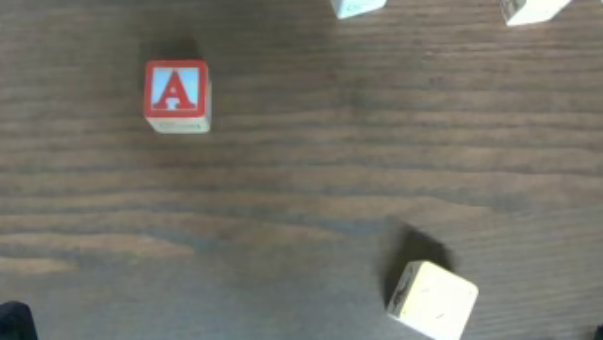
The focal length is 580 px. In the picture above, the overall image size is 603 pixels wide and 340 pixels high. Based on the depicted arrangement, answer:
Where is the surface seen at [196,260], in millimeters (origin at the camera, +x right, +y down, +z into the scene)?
(-54, 46, 301)

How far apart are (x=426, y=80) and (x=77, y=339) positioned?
0.228 m

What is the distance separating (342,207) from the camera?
12.24 inches

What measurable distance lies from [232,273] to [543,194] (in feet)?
0.575

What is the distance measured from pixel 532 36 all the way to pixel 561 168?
0.262 ft

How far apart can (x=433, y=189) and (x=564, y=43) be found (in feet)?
0.403

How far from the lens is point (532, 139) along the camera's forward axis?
0.325 meters

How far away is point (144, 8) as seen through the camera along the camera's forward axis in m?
0.323

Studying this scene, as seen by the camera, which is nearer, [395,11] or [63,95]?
[63,95]

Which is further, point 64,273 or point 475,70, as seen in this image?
point 475,70

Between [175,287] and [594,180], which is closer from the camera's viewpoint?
[175,287]

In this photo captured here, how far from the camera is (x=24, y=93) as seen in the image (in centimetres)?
31.0

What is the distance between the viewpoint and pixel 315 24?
1.077ft

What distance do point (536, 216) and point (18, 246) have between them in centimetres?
27.3

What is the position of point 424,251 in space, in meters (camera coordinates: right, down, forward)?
(0.065, 0.043, 0.310)

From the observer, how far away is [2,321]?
8.8cm

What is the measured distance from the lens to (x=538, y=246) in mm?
315

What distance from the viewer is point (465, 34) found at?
33.3 cm

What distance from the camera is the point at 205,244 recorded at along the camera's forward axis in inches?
11.92

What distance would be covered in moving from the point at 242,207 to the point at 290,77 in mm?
77

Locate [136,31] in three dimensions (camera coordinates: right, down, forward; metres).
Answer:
(-0.092, -0.078, 0.320)
